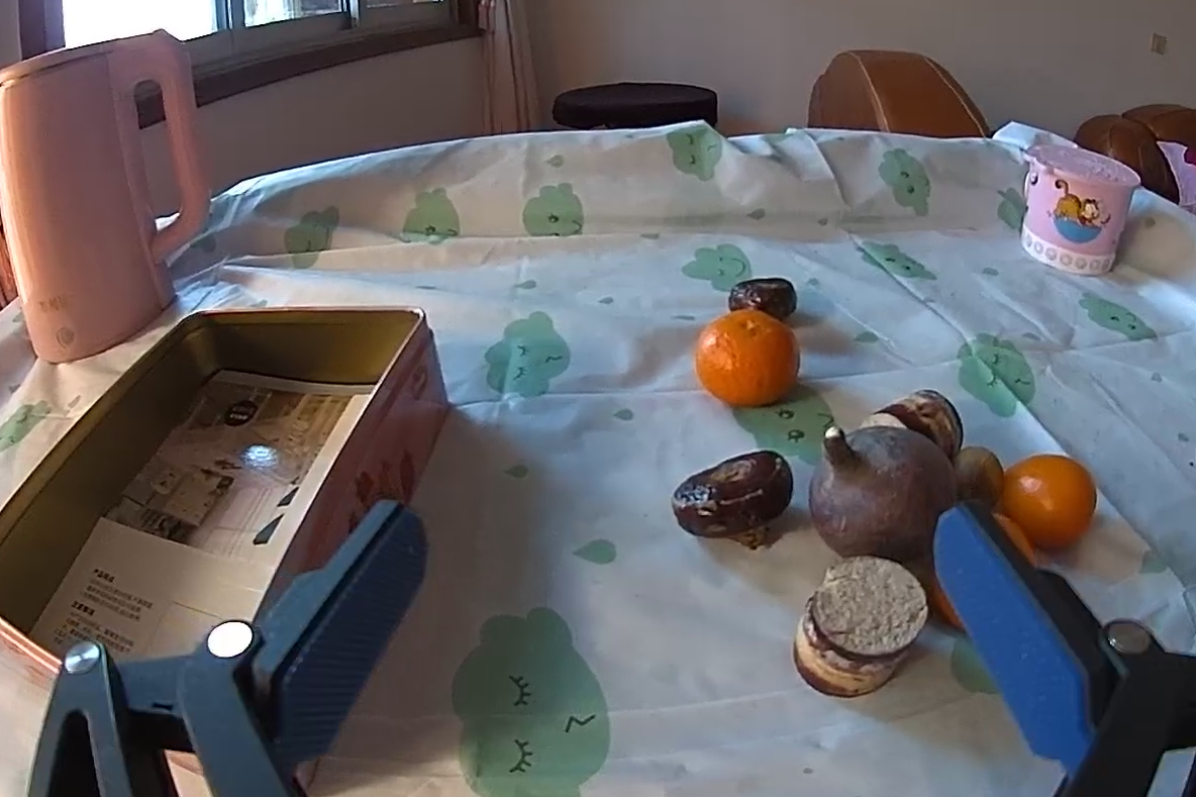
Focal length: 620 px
Operator: To pick up the dark date, how wide is it across?
Robot: 3.7 cm wide.
Operator: Please report the distance between the lens and the stem.
Robot: Somewhere near 18.6 cm.
Operator: What's the depth to the tangerine?
Robot: Around 25.8 cm.
Operator: Nearer to camera: the dark date, or the open pink tin?
Robot: Should be the dark date.
